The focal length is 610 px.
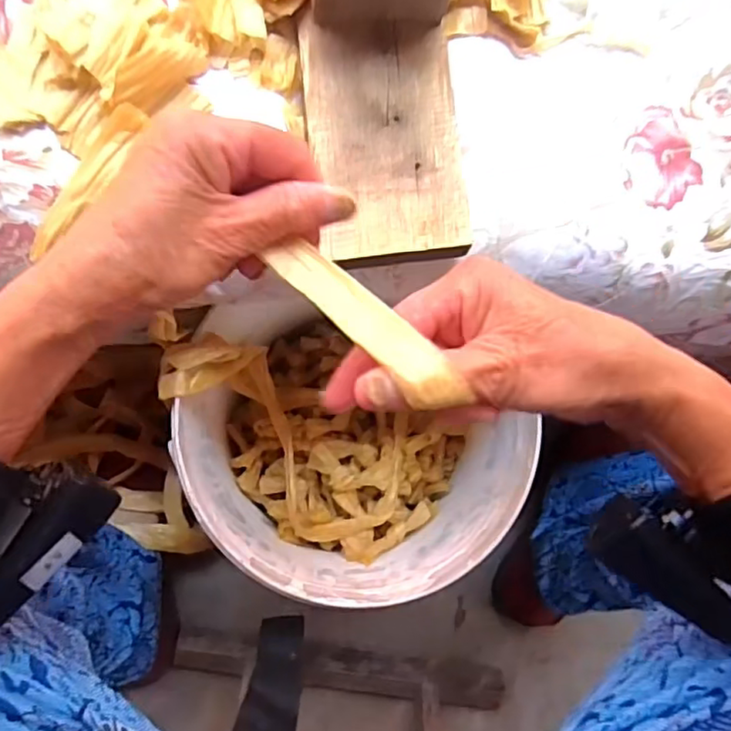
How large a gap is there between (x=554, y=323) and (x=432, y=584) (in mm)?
252

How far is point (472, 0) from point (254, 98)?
146 millimetres

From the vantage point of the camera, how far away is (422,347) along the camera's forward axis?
23.0cm

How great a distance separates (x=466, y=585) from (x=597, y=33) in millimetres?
533

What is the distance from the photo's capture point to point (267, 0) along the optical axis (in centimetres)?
34.3

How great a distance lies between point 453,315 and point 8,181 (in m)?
0.25

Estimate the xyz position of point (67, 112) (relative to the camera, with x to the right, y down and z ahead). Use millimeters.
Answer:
(-162, -137, 329)

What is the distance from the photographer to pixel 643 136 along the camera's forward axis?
0.36 m

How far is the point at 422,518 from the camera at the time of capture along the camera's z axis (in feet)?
1.81

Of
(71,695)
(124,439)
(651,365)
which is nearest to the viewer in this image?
(651,365)

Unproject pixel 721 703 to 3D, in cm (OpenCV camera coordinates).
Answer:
(16.3, 15.5, 27.8)

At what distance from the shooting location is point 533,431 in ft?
1.44

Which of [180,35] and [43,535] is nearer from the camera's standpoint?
[43,535]

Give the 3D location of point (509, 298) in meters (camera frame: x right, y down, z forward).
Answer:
(0.056, -0.026, 0.238)

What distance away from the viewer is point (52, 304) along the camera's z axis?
0.667 feet

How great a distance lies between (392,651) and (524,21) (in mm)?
583

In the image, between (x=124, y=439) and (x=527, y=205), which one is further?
(x=124, y=439)

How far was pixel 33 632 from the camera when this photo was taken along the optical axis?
29.6 centimetres

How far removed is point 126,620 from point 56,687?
259mm

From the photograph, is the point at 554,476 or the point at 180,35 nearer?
the point at 180,35

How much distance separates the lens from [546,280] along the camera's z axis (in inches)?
14.38

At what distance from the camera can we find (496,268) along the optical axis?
0.25 metres

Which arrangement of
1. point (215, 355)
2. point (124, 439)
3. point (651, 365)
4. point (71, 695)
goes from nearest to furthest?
1. point (651, 365)
2. point (71, 695)
3. point (215, 355)
4. point (124, 439)
